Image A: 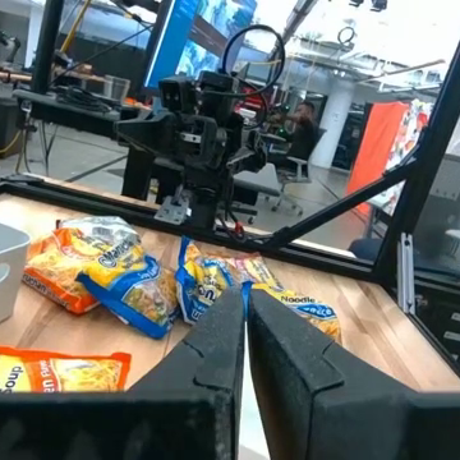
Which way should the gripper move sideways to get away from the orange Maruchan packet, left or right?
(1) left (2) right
2
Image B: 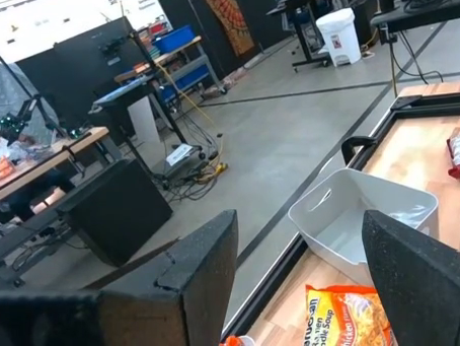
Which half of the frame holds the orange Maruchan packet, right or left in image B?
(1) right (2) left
1
